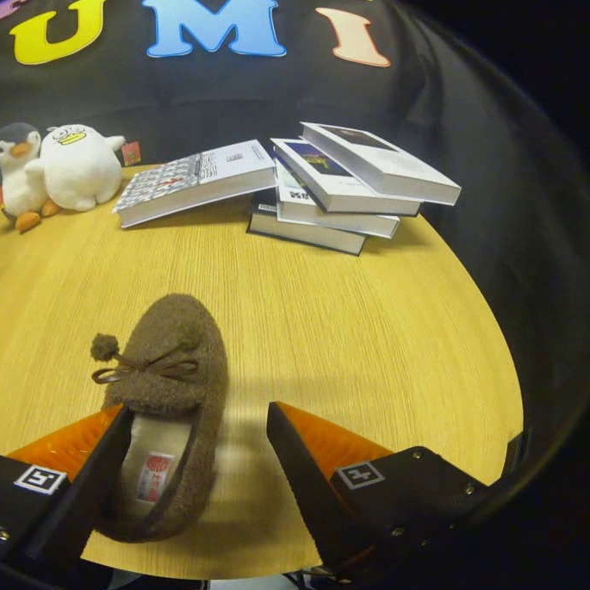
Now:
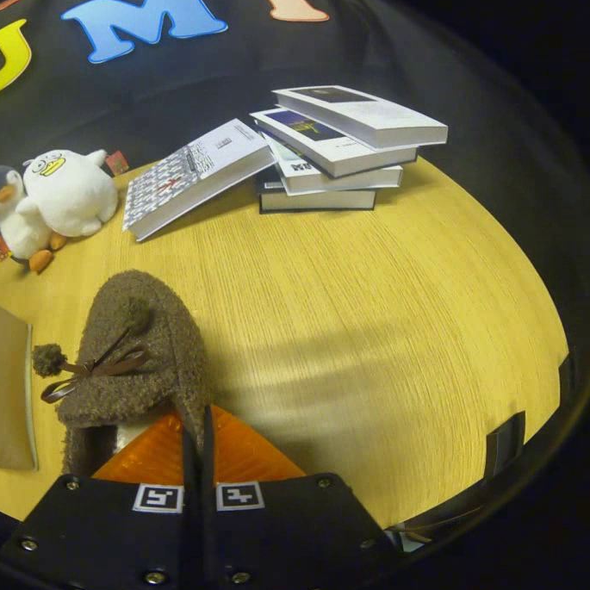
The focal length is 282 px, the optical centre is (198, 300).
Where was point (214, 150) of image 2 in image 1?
[223, 162]
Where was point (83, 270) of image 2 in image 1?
[62, 242]
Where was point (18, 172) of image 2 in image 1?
[40, 135]
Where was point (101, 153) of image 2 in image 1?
[120, 139]
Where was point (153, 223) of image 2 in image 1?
[142, 214]
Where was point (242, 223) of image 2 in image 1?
[225, 236]
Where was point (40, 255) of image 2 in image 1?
[29, 216]
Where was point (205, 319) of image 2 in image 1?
hidden
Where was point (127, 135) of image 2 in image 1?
[152, 131]
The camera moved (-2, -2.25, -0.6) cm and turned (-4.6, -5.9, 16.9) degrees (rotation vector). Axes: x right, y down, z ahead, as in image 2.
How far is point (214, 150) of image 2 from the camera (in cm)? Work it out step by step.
Same point in image 1: (223, 162)
Lens distortion: too large to triangulate
Depth ≈ 36.7 cm
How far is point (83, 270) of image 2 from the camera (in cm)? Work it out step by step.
Same point in image 1: (62, 242)
Lens distortion: too large to triangulate
Depth ≈ 42.6 cm
